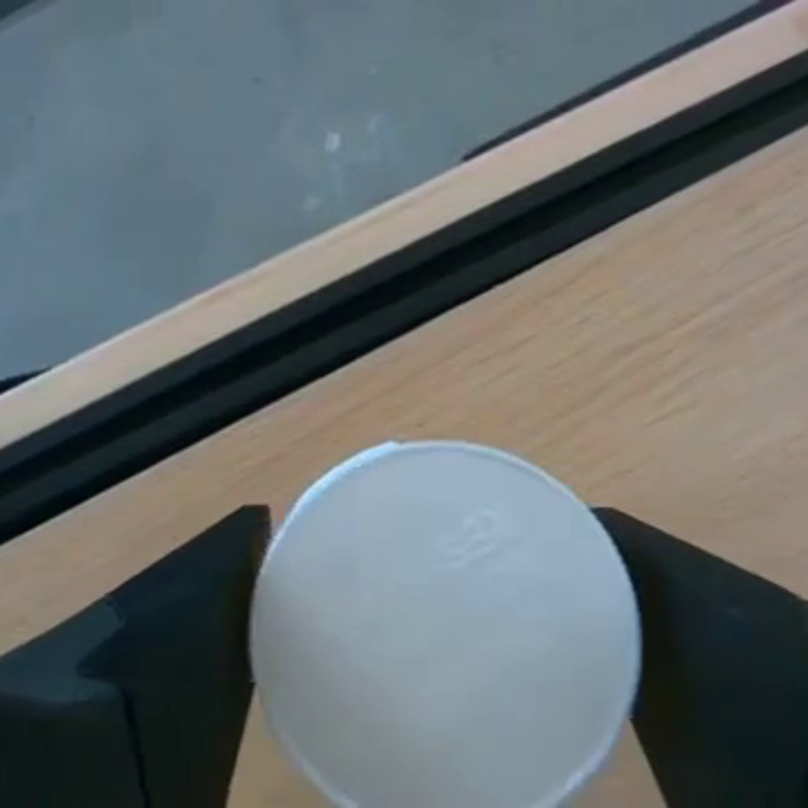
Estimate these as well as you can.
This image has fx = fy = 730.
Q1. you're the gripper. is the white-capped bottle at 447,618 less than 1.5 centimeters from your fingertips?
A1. Nope

